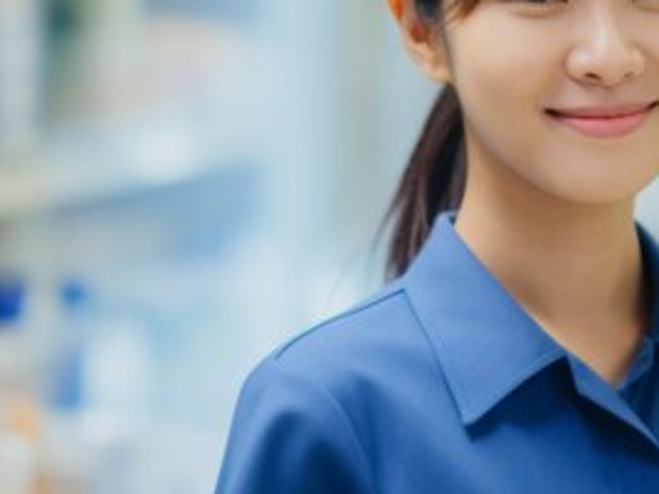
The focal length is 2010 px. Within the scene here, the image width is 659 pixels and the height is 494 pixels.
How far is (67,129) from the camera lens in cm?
344

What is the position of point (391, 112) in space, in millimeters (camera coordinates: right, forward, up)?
(150, 4886, 328)

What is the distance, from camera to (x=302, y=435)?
4.67 ft

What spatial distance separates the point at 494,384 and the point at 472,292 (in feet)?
0.31

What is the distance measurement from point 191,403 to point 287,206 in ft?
2.26

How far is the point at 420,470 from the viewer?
144cm

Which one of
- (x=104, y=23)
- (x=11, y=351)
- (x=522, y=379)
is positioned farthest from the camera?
(x=104, y=23)

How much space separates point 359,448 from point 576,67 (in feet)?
1.03

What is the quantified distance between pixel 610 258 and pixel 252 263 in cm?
270

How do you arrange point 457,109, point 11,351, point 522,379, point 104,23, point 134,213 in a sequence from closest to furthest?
point 522,379 → point 457,109 → point 11,351 → point 104,23 → point 134,213

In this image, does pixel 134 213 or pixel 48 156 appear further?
pixel 134 213

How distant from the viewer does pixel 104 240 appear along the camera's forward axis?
3969 millimetres

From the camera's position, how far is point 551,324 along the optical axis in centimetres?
156

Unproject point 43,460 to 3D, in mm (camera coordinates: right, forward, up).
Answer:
(-391, 2802, -292)

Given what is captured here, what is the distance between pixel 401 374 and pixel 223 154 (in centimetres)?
271

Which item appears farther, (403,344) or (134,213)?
(134,213)

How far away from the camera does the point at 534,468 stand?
1.46 metres

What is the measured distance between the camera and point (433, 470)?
144 cm

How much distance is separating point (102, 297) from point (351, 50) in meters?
1.20

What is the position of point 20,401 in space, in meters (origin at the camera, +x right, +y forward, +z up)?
(-0.43, 2.85, -0.21)

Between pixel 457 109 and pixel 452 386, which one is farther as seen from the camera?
pixel 457 109

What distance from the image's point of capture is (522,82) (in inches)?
57.3

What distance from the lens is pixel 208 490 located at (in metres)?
3.07
